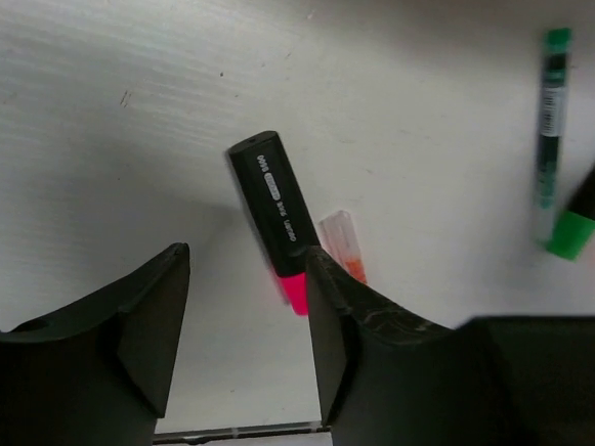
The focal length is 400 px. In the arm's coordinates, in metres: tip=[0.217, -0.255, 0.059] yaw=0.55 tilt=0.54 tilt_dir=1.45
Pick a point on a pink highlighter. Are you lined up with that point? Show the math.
Pink highlighter: at (274, 202)
Where the gripper would land: (212, 200)
Offset right in the image ≈ 0.026 m
Offset up in the image ≈ 0.000 m
Image right, in the arm's axes = (cos(yaw), sin(yaw)) = (cos(0.55), sin(0.55)) = (0.853, 0.523)
Image up, in the arm's axes = (-sin(yaw), cos(yaw)) = (-0.523, 0.853)
Move = offset right × image right + offset up × image up = 0.026 × (0.853, 0.523) + 0.000 × (-0.523, 0.853) = (0.022, 0.014) m
Target = tip + move = (0.217, -0.255) + (0.022, 0.014) = (0.239, -0.241) m
Distance to move = √(0.022² + 0.014²) = 0.026 m
Lined up (within 0.02 m)? 0.026 ≥ 0.02, so no
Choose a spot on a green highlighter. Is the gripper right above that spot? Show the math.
Green highlighter: at (576, 225)
Where the gripper would land: (212, 200)
Offset right in the image ≈ 0.247 m
Offset up in the image ≈ -0.052 m
Image right, in the arm's axes = (cos(yaw), sin(yaw)) = (cos(0.55), sin(0.55)) = (0.853, 0.523)
Image up, in the arm's axes = (-sin(yaw), cos(yaw)) = (-0.523, 0.853)
Move = offset right × image right + offset up × image up = 0.247 × (0.853, 0.523) + (-0.052) × (-0.523, 0.853) = (0.238, 0.085) m
Target = tip + move = (0.217, -0.255) + (0.238, 0.085) = (0.455, -0.170) m
Distance to move = √(0.238² + 0.085²) = 0.253 m
Lined up (within 0.02 m)? 0.253 ≥ 0.02, so no
